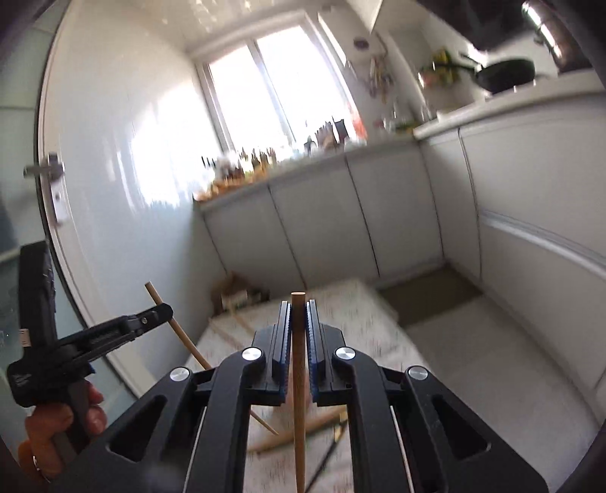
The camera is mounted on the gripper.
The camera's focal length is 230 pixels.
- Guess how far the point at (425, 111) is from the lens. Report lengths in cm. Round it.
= 107
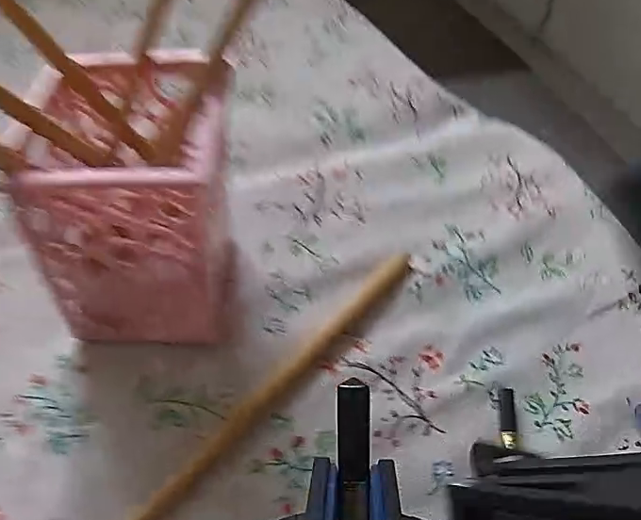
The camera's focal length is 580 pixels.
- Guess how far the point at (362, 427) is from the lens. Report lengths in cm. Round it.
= 12
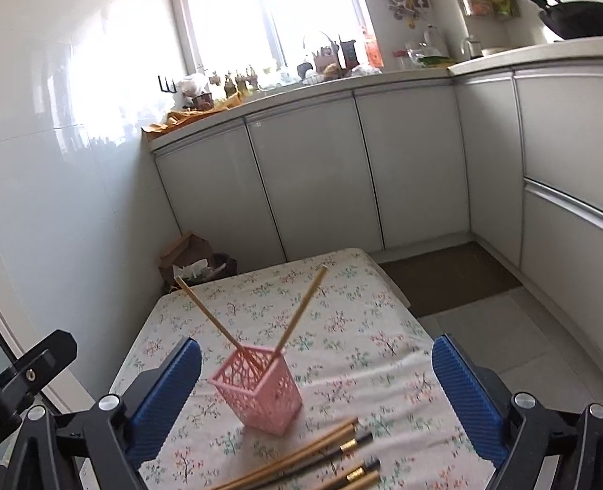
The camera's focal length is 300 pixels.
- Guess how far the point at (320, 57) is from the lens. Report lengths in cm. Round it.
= 135
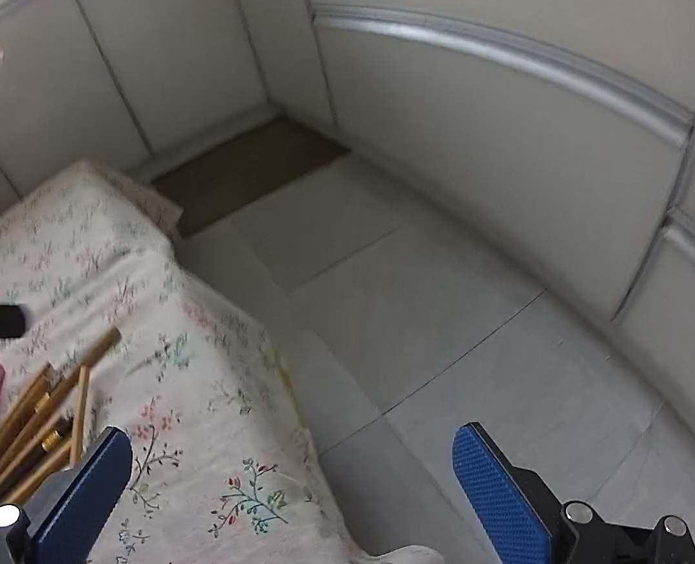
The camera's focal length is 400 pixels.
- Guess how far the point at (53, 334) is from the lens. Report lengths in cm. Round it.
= 31
